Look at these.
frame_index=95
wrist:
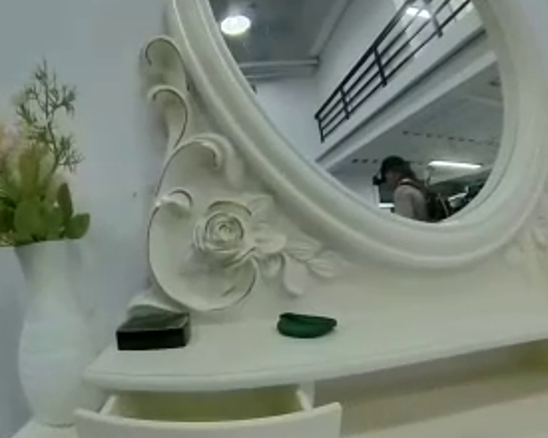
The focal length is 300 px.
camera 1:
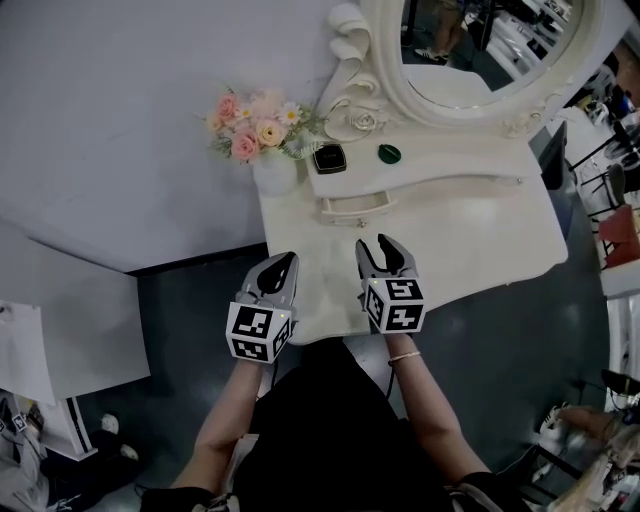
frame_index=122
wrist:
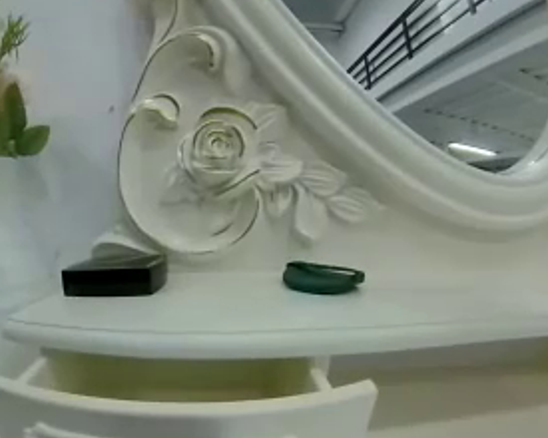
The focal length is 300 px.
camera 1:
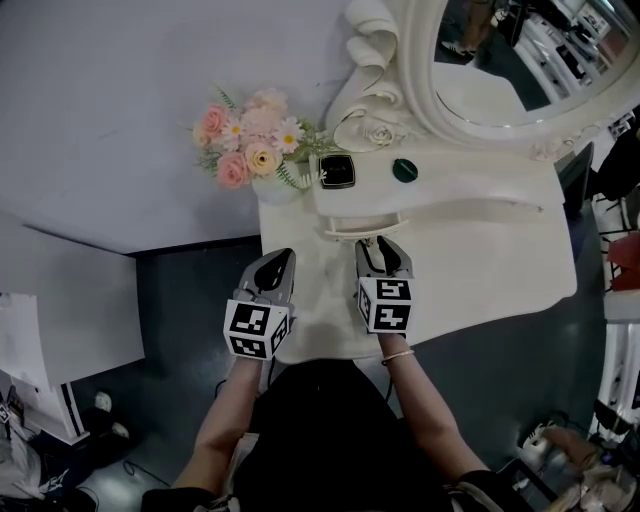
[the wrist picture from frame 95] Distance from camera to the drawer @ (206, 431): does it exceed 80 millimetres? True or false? True.
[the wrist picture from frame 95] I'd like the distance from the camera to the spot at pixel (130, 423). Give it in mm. 135 millimetres.
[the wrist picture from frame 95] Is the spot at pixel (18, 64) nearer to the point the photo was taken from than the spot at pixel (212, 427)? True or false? False.
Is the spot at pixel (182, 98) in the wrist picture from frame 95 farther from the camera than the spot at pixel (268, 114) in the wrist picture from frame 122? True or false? True.
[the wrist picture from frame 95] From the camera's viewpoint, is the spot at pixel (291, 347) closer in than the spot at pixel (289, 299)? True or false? True.
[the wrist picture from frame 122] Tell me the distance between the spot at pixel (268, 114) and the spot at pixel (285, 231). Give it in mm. 93 millimetres.
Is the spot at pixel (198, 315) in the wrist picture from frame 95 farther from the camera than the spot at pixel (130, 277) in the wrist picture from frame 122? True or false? True.
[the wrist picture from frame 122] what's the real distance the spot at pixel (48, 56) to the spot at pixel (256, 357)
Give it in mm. 346 millimetres.
